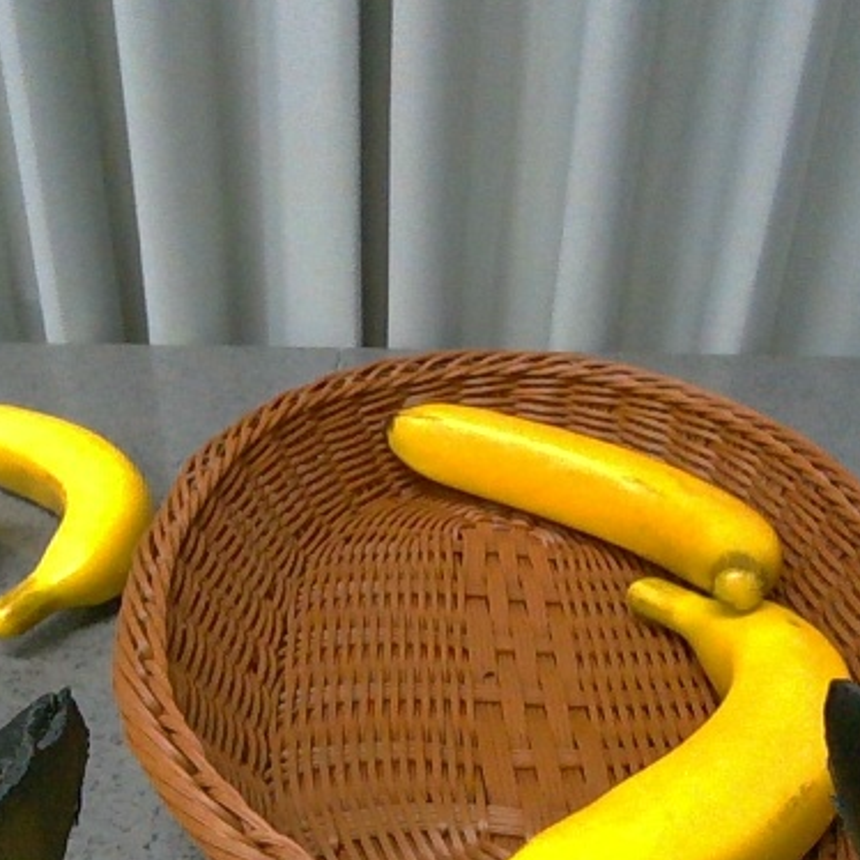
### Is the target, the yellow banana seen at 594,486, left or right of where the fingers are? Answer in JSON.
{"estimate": "right"}

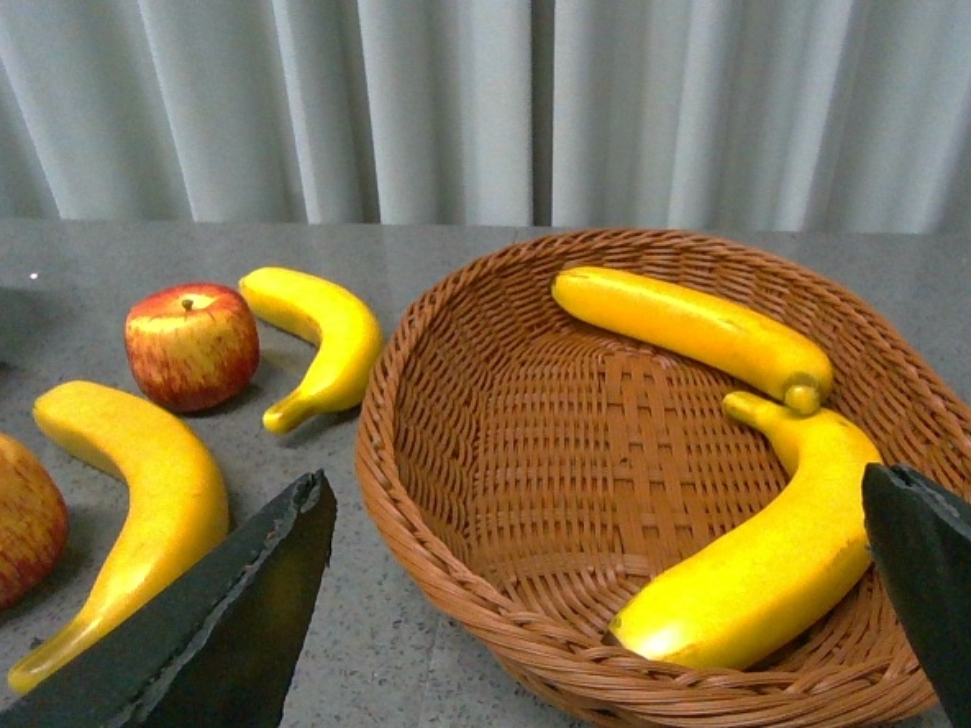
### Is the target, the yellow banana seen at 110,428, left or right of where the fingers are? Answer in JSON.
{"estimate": "left"}

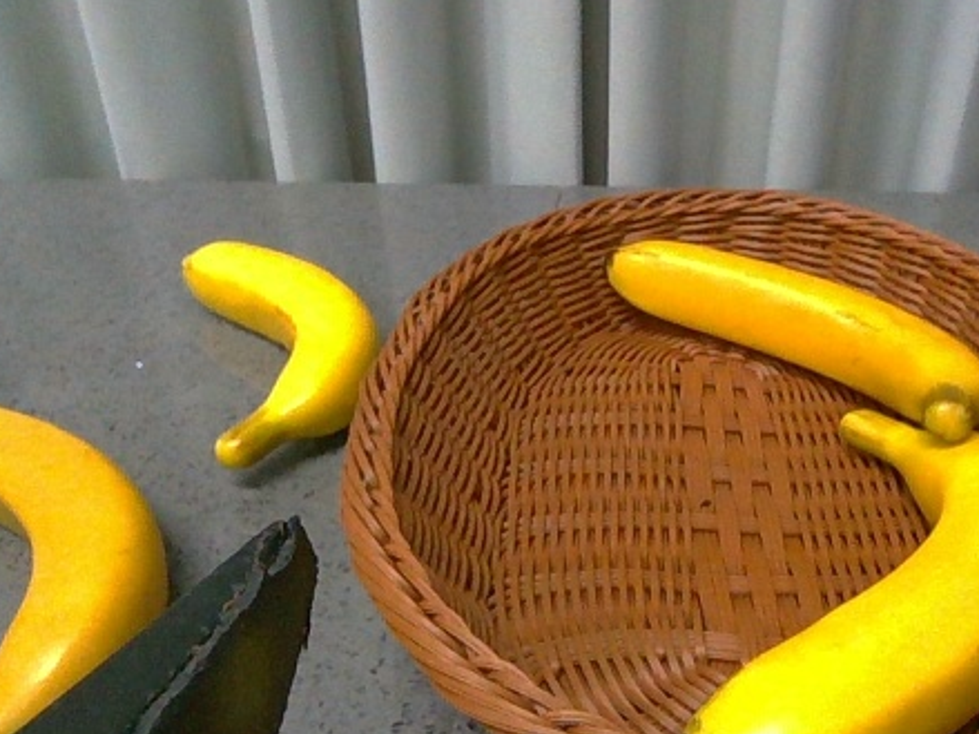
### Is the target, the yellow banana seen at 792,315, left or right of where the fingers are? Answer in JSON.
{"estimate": "right"}

